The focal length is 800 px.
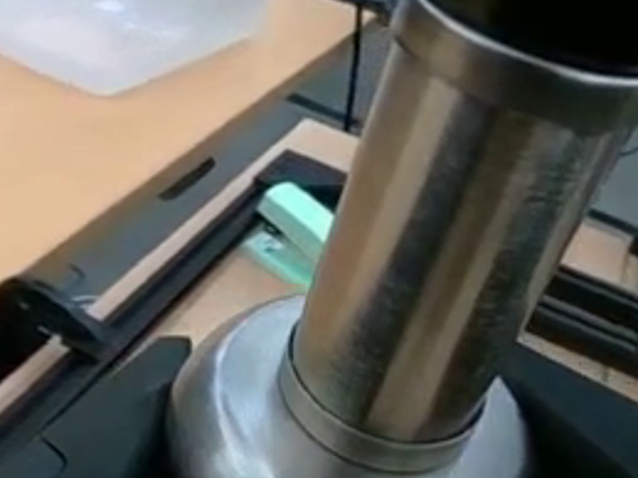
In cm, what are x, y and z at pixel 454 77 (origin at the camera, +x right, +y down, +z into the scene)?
(1.0, -1.2, 5.9)

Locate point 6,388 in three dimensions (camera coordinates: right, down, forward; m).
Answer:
(-0.174, 0.083, 0.432)

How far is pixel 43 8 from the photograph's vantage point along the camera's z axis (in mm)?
647

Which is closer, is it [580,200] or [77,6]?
[580,200]

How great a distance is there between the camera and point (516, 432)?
3.48 inches

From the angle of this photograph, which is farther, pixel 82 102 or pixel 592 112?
pixel 82 102

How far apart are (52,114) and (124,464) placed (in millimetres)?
617

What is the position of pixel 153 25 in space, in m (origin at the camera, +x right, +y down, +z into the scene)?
(-0.143, -0.183, 0.678)

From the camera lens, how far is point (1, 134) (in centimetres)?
60.1

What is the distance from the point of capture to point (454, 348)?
0.071 m

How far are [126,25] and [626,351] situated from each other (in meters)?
0.452

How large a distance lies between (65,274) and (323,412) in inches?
18.62

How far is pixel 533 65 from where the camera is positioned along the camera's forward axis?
0.186 ft

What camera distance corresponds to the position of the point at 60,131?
24.42 inches

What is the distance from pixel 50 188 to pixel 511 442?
0.520 metres

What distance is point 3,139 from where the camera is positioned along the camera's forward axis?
0.594 metres

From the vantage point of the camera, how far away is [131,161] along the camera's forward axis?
0.607 meters

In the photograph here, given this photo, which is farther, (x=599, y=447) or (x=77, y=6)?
(x=77, y=6)

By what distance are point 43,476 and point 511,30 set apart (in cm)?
5.1

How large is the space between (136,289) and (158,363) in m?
0.447

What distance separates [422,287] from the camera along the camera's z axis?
68mm
